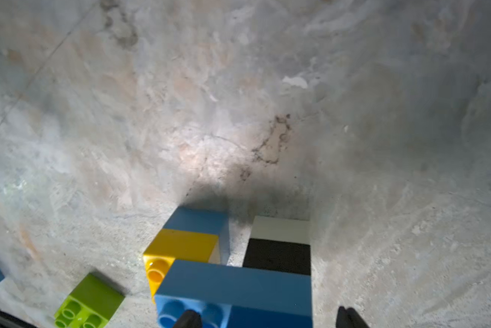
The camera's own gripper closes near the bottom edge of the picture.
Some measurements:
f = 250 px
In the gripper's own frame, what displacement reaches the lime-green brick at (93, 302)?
Move 12.5 centimeters left, 7.0 centimeters down and 6.2 centimeters forward.
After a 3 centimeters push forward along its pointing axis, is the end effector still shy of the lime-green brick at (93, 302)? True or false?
True.
